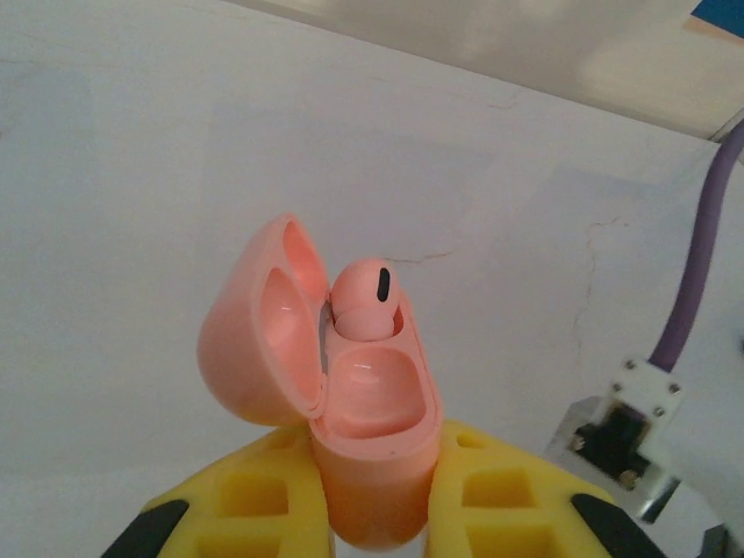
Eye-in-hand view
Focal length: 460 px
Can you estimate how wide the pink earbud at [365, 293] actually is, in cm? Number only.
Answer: 1.4
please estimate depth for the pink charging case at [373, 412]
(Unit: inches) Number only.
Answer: 3.1
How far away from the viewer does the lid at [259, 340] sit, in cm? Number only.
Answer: 6.1
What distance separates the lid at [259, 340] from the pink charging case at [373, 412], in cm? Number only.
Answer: 2.7
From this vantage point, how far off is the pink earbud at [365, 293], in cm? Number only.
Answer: 9.5
